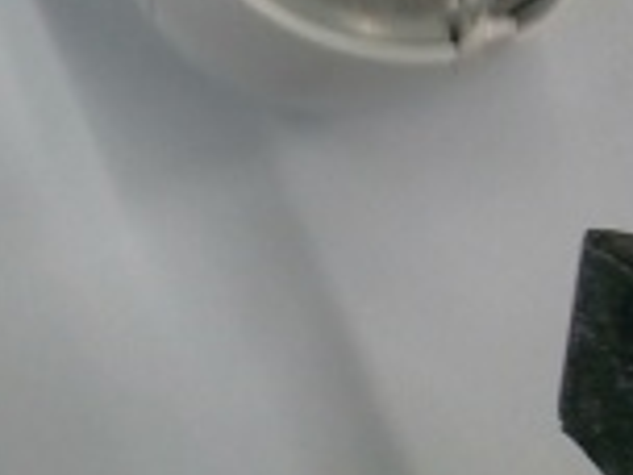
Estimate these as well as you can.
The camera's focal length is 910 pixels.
What depth does the camera see the surface at (x=77, y=389) at? ~6.4 inches
Estimate depth: the surface at (x=206, y=464). ~6.4 inches
Give me the depth of the surface at (x=39, y=18). ~7.1 inches
Depth estimate for the surface at (x=451, y=127), please. ~7.2 inches
How far away does the surface at (x=168, y=439) sit from the point where this was shot? ~6.4 inches
Guess how far the surface at (x=156, y=318) is from the lens. ~6.6 inches
